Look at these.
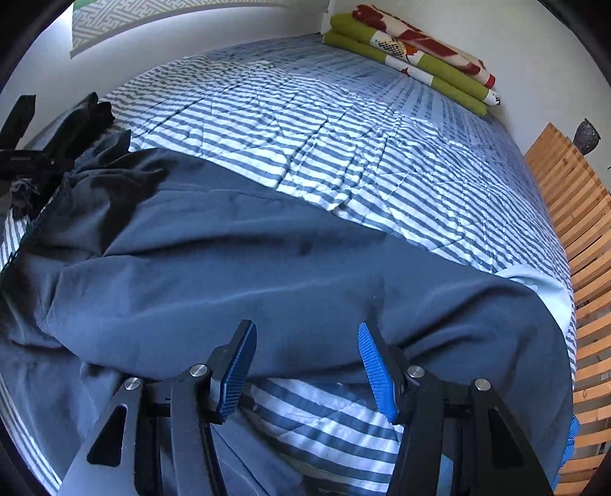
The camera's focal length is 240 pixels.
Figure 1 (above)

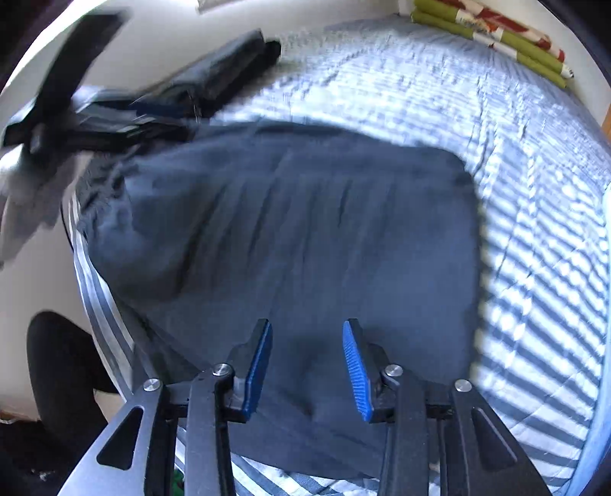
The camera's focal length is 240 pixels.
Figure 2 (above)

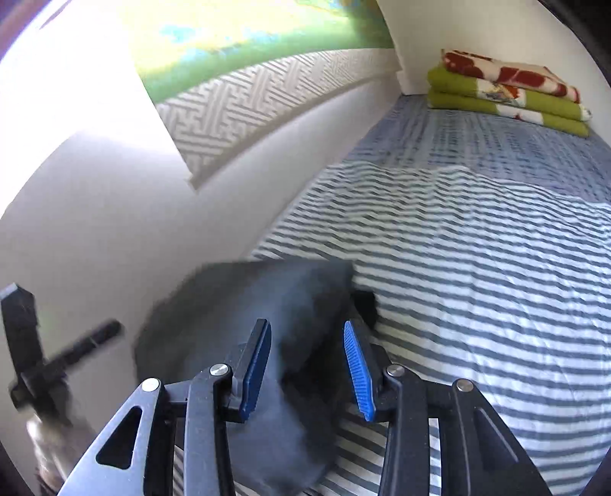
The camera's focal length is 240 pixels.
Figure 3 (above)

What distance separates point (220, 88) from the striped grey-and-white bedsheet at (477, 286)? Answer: 535 mm
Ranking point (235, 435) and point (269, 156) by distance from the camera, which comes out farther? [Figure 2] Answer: Point (269, 156)
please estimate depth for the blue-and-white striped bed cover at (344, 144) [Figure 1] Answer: 314 mm
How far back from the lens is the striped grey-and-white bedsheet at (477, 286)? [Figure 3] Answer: 275 mm
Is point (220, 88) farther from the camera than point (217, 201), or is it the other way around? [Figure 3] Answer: Point (217, 201)
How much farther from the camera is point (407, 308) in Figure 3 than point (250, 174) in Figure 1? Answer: 41 mm
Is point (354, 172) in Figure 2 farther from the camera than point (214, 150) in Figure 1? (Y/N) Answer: N
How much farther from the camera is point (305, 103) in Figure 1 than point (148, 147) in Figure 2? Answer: 137 mm
